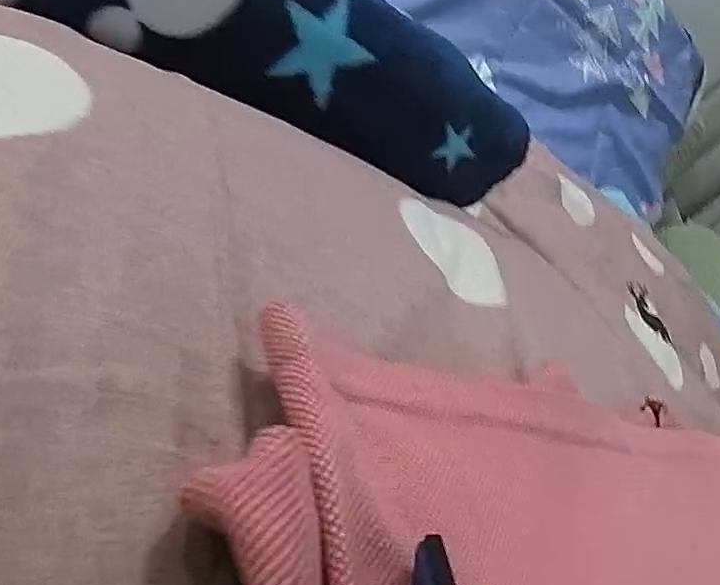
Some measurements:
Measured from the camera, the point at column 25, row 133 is 146mm away.
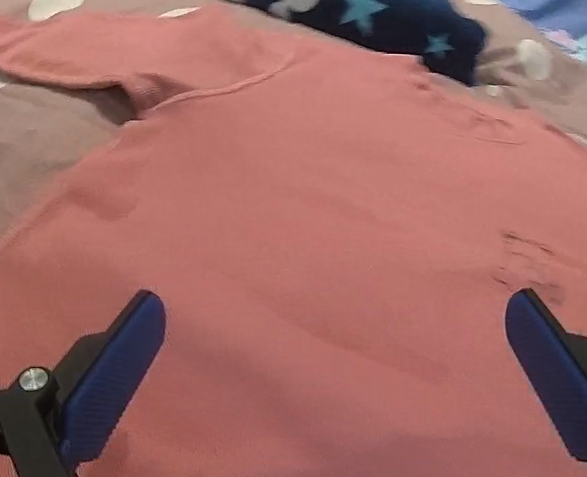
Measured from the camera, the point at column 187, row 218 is 209mm away.
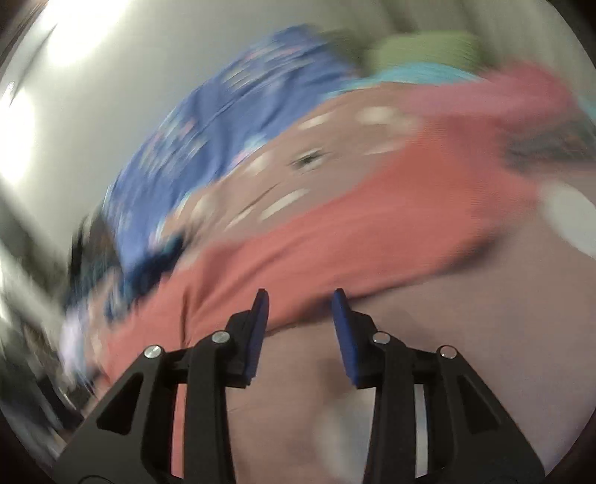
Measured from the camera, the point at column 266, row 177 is 559mm away.
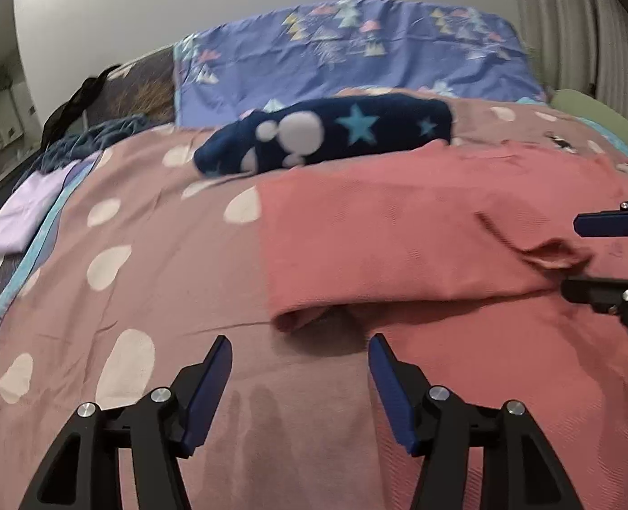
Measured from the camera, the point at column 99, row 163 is 442mm away.
